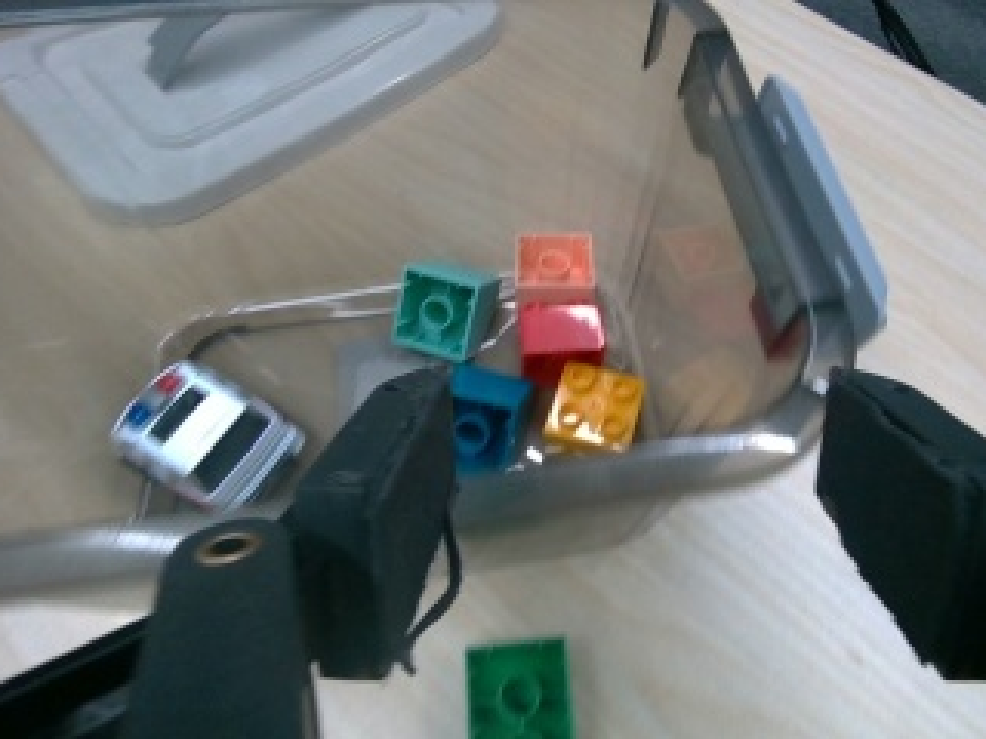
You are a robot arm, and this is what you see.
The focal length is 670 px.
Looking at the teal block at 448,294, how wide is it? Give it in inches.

About 1.4 inches

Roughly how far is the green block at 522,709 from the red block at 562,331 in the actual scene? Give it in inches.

About 5.0 inches

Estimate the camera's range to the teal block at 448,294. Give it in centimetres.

About 26.3 centimetres

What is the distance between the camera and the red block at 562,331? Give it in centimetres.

About 25.1 centimetres

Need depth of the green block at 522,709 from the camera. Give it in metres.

About 0.203 metres

